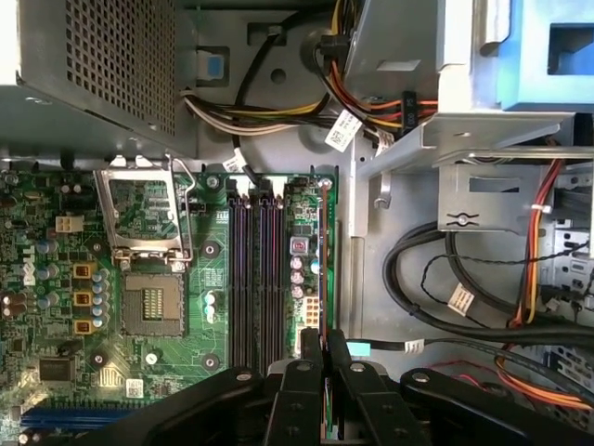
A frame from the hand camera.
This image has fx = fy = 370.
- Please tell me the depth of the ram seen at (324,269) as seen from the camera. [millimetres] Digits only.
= 231
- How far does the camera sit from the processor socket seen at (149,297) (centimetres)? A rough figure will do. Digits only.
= 24
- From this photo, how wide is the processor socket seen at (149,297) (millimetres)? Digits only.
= 41
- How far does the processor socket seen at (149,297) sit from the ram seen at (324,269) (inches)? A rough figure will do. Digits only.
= 5
